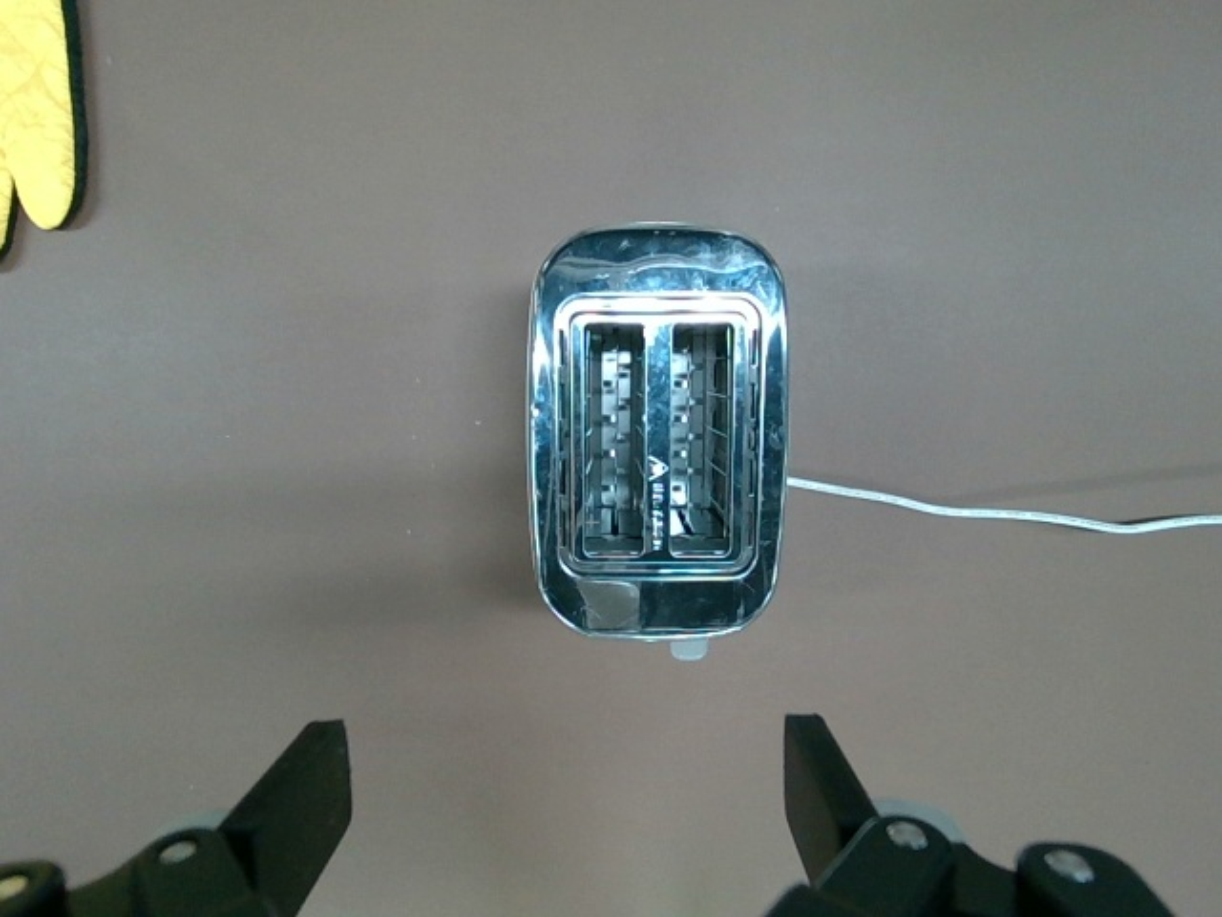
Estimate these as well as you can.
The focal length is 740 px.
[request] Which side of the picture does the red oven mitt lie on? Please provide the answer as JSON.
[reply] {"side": "left", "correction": "The oven mitt is yellow with a dark edge, not red."}
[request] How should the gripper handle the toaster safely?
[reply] Confirm that it is cool and unplugged, then grip it gently by its outer sides, keeping clear of the slots and the cord.
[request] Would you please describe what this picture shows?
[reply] A shiny metallic two-slot toaster with a pale cord stands on a plain greyish-brown surface, with part of a yellow oven mitt at the upper left and two dark gripper fingers at the bottom.
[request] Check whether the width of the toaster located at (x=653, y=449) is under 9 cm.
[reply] no
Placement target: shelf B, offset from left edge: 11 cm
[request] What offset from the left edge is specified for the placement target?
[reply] 11 cm
